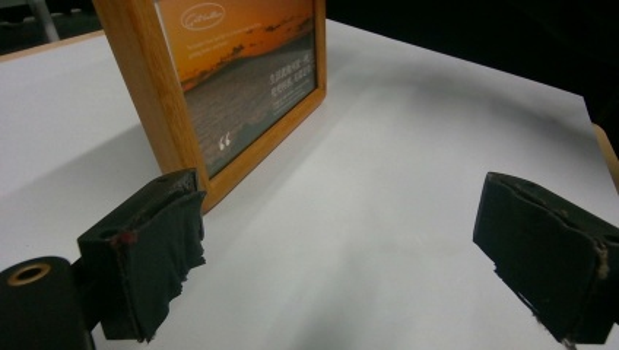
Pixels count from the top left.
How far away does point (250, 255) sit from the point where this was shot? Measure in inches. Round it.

around 7 in

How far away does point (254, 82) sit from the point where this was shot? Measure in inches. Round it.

around 8 in

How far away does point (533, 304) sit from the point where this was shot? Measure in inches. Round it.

around 3 in

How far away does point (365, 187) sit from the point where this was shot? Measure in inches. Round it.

around 9 in

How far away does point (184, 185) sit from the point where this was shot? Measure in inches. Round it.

around 3 in

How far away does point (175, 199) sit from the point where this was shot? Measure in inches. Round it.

around 3 in

